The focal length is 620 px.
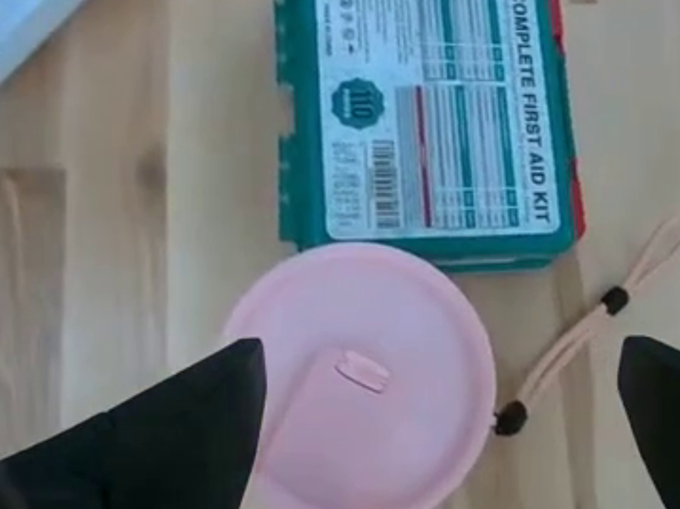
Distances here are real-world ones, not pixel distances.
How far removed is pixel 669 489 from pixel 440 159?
0.580ft

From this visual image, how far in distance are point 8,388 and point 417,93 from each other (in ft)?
0.692

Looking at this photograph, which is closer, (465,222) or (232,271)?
(465,222)

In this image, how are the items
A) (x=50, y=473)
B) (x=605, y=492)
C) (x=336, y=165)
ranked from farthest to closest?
(x=605, y=492), (x=336, y=165), (x=50, y=473)

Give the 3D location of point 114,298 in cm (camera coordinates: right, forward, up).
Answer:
(-9.8, 27.8, -1.9)

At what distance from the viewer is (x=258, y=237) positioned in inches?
11.30

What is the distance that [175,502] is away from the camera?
73 millimetres

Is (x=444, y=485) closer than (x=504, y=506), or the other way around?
(x=444, y=485)

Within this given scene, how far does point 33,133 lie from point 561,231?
238 millimetres

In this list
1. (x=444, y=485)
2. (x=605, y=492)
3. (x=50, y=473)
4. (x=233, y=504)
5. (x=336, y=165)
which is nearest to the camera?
(x=50, y=473)

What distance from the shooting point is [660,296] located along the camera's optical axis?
0.294 m

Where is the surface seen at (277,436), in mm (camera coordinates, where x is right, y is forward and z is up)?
(-18, 187, -55)

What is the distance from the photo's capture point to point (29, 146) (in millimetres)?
288

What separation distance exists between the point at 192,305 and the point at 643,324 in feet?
0.708

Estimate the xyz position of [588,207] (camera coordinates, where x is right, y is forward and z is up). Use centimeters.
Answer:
(12.6, 30.0, 2.4)

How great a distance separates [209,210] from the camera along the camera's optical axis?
0.288m

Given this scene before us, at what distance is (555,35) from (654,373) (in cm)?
23.3

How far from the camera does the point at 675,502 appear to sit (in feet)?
0.282

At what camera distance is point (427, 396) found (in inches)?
7.70

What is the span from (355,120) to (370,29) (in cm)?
4.1

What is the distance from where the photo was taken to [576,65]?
1.033 feet

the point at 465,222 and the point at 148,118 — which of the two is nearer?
the point at 465,222

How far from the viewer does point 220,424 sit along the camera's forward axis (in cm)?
8.6
